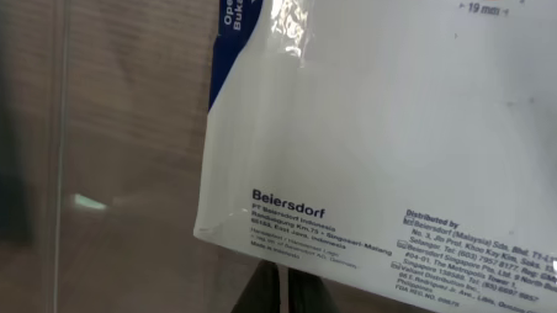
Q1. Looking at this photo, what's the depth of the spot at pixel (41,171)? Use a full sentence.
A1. The distance between the lens and the spot at pixel (41,171) is 0.148m.

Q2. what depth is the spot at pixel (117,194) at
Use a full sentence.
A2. The estimated depth of the spot at pixel (117,194) from the camera is 0.142m.

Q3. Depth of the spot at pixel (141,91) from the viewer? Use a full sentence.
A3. The spot at pixel (141,91) appears at a camera distance of 0.128m.

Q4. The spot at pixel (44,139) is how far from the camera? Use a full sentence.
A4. From the lens, the spot at pixel (44,139) is about 0.143m away.

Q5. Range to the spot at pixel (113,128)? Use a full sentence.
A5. The distance between the lens and the spot at pixel (113,128) is 0.135m.

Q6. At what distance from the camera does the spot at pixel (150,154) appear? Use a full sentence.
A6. Seen from the camera, the spot at pixel (150,154) lies at a depth of 0.134m.

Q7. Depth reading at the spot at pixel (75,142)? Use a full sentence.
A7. The camera sees the spot at pixel (75,142) at a depth of 0.140m.

